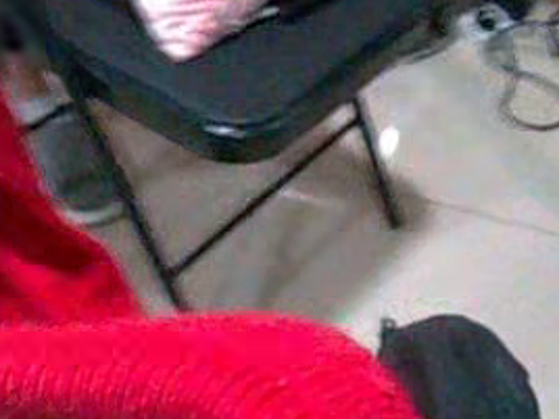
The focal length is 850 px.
| proximity winner point (x=238, y=74) vs point (x=44, y=365) | Point (x=44, y=365) |
| point (x=213, y=134) distance from lens | 82.5 cm |
| viewer distance to point (x=359, y=86) | 92.6 cm |
| depth to point (x=215, y=405) | 6.5 cm |
| spatial distance point (x=359, y=86) to point (x=238, y=74) | 13.8 cm |
| Euclidean distance point (x=215, y=405) to point (x=55, y=53) | 85.9 cm |
